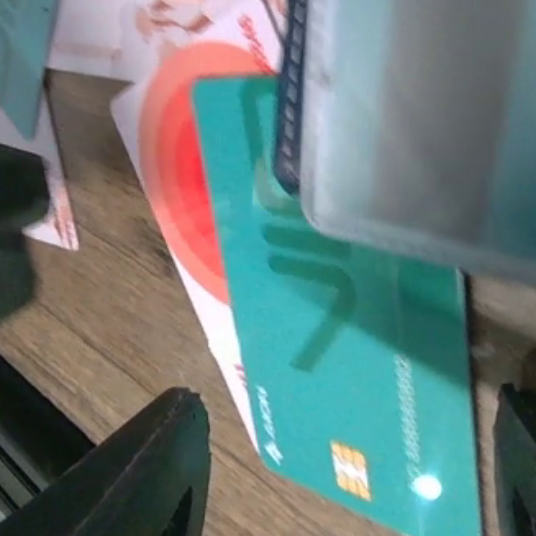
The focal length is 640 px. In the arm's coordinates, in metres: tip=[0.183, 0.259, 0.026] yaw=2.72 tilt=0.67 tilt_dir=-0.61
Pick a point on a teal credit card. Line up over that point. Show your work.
Teal credit card: pixel (351, 331)
Where the gripper would land: (410, 379)
Error right in the picture ≈ -0.012 m
Error up in the picture ≈ 0.005 m
Picture right, in the arm's axes = (cos(yaw), sin(yaw)) = (cos(2.72), sin(2.72)) = (-0.912, 0.409)
Picture up, in the arm's axes = (-sin(yaw), cos(yaw)) = (-0.409, -0.912)
Move = error right × picture right + error up × picture up = -0.012 × (-0.912, 0.409) + 0.005 × (-0.409, -0.912) = (0.009, -0.009) m
New position = tip + move = (0.183, 0.259) + (0.009, -0.009) = (0.192, 0.250) m
Length of the move = √(0.009² + (-0.009)²) = 0.013 m
Lined up to begin with (within 0.02 m)? 0.013 < 0.02, so yes
